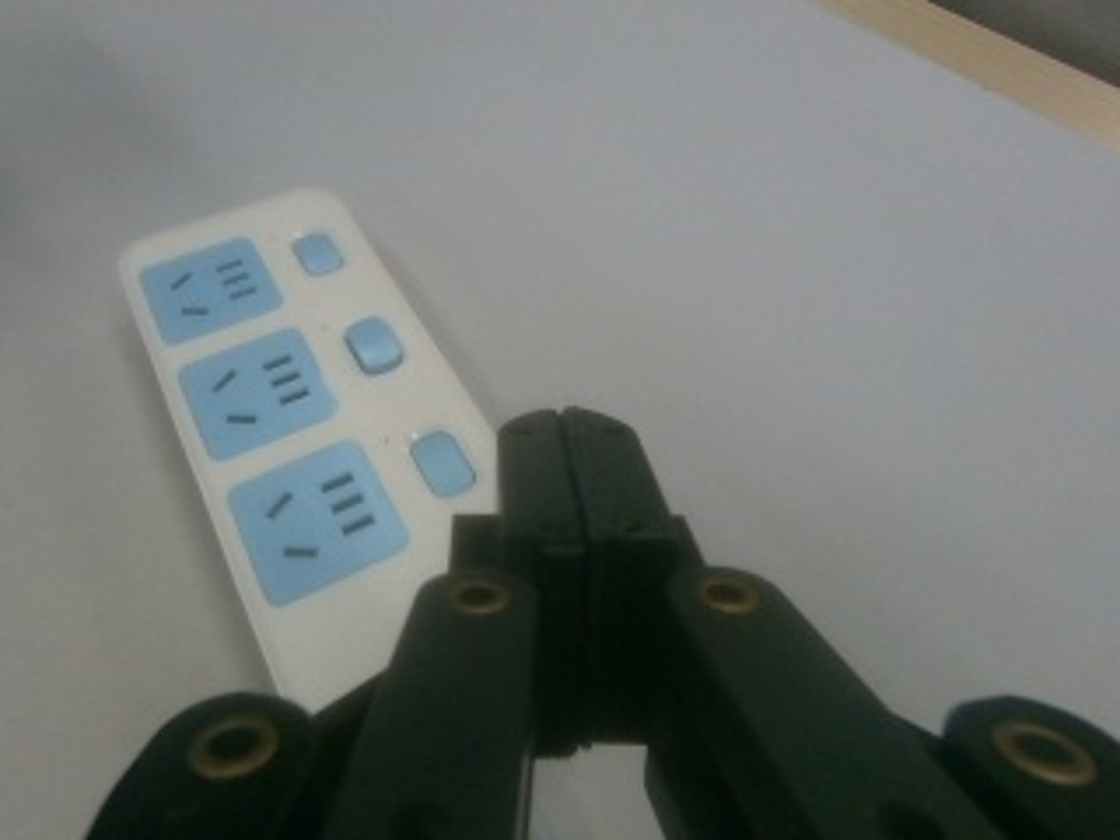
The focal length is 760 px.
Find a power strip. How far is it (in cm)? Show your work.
Position in the image: (337, 435)
Edge pixels: (201, 485), (460, 387)
Size in pixels = √((460 − 201)² + (485 − 387)²) = 277 px
Physical size ≈ 6.9 cm
Depth = focal length × physical size ÷ size in pixels = 760 × 6.9 ÷ 277 = 18.9 cm
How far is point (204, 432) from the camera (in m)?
0.192
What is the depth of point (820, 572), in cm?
20.7
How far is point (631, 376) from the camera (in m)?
0.244
